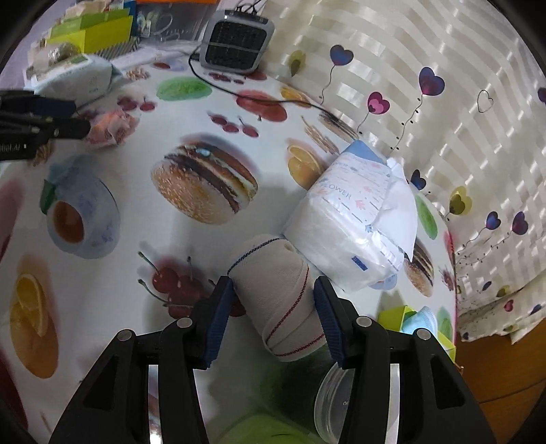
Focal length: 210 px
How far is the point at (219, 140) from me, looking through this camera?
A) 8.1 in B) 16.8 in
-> A
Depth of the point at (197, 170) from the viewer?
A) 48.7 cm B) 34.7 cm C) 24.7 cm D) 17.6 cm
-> D
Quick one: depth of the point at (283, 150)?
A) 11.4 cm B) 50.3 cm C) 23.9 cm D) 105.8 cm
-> C
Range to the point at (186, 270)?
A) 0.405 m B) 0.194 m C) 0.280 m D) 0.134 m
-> D
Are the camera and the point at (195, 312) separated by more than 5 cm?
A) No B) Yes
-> B
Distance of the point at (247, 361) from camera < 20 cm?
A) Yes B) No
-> A
